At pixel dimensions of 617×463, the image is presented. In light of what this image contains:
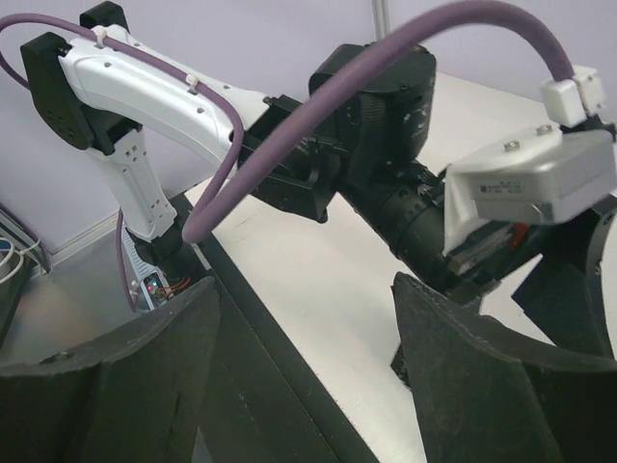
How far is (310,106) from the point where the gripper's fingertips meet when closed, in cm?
7.0

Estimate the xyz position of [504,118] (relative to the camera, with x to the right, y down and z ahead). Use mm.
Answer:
(399, -243, 764)

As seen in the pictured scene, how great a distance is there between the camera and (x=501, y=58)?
79.7 cm

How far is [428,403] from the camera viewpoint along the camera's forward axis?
4.18 inches

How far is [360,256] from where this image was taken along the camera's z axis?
62.4 centimetres

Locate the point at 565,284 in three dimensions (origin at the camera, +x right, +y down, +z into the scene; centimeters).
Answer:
(16.2, 3.0, 23.7)

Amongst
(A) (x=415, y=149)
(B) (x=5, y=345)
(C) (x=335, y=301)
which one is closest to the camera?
(A) (x=415, y=149)

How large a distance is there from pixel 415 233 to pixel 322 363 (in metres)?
0.334

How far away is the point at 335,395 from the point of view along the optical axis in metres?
0.485

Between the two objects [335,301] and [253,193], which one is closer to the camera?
[253,193]

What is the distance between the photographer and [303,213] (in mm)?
288

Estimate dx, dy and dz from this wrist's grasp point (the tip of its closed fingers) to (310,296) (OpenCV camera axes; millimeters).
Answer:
(3, 77, 447)

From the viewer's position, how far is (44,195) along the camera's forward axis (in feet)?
2.538

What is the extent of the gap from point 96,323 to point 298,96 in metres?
0.708

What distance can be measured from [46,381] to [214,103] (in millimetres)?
265

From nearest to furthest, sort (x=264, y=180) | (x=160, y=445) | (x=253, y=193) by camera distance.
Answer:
(x=160, y=445) < (x=264, y=180) < (x=253, y=193)

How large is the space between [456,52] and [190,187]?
0.723 metres

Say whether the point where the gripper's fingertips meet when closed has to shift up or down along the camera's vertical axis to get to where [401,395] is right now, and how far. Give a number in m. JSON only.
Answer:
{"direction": "down", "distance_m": 0.180}

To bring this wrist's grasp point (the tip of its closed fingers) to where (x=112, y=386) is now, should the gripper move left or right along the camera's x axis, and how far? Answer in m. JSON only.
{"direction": "left", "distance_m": 0.035}

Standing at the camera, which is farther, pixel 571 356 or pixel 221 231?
pixel 221 231

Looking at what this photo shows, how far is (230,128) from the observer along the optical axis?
275 mm

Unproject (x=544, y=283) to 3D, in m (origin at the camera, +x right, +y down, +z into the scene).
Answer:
(0.157, 0.031, 0.250)

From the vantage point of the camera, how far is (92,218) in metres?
0.852

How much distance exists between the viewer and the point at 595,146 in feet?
0.577

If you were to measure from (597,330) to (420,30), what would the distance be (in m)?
0.208

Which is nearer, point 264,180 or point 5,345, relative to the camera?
point 264,180
